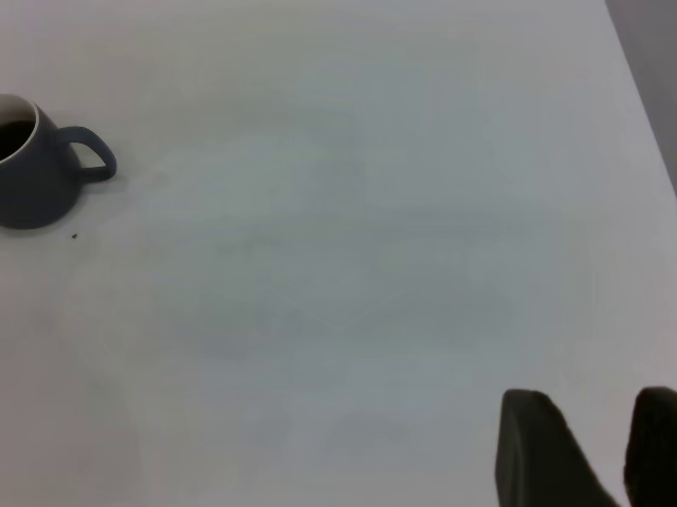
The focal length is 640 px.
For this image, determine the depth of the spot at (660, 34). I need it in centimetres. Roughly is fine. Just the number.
76

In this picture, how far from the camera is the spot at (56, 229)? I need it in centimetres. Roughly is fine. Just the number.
57

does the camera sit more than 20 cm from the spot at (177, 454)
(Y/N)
Y

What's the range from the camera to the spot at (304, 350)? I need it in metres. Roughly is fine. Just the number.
0.51

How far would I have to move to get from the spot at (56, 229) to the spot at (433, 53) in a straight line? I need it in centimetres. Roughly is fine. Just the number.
40

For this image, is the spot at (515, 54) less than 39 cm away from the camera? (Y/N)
N

